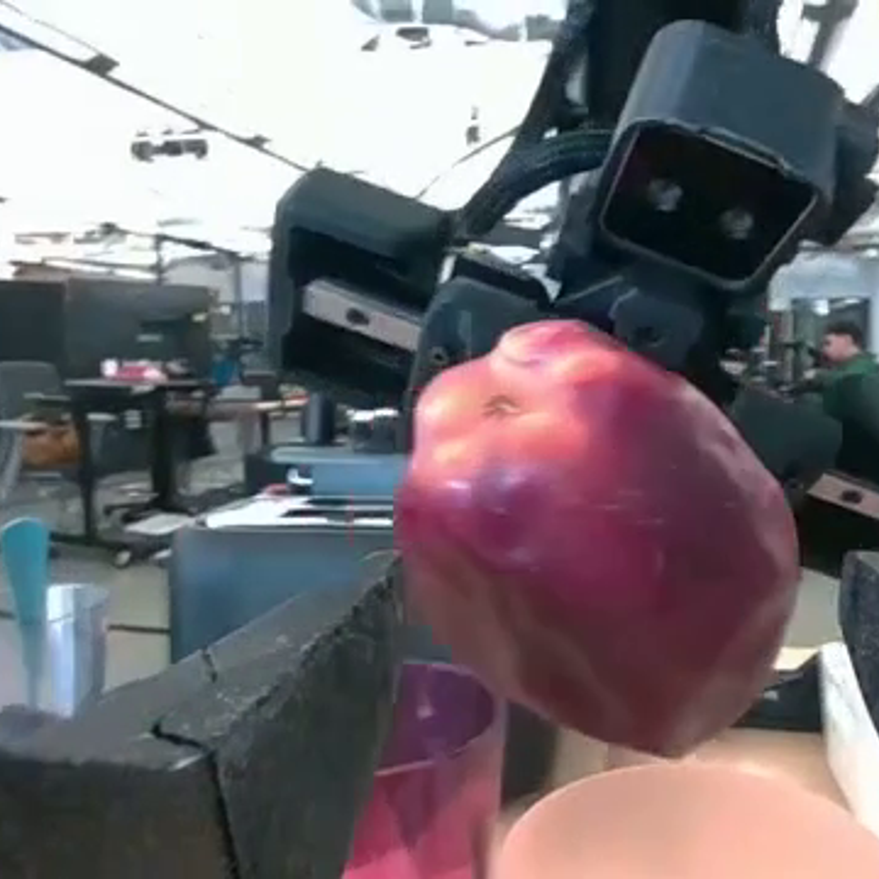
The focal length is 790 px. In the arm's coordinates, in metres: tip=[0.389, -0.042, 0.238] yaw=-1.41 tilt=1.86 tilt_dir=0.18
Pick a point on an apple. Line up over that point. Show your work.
Apple: at (599, 538)
Spot straight below the gripper: (629, 584)
Gap right in the picture ≈ -0.005 m
Gap up in the picture ≈ -0.001 m
Picture right, in the arm's axes = (cos(yaw), sin(yaw)) = (cos(-1.41), sin(-1.41)) = (0.160, -0.987)
Picture up, in the arm's axes = (-sin(yaw), cos(yaw)) = (0.987, 0.160)
Move = gap right * picture right + gap up * picture up = -0.005 * (0.160, -0.987) + (-0.001) * (0.987, 0.160) = (-0.002, 0.005) m
Goal = tip + move = (0.389, -0.042) + (-0.002, 0.005) = (0.387, -0.037) m
Length of the move = sqrt((-0.002)^2 + 0.005^2) = 0.005 m
Lined up before moving (within 0.02 m)? 0.005 < 0.02, so yes
